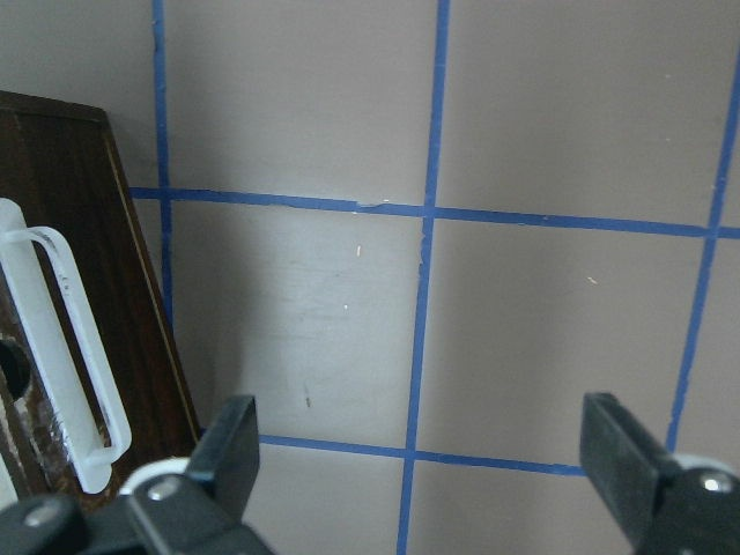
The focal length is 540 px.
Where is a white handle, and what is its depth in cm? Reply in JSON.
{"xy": [90, 457], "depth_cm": 36.7}
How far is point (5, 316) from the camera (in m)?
0.328
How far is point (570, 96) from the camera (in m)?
0.438
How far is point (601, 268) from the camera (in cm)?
46.7
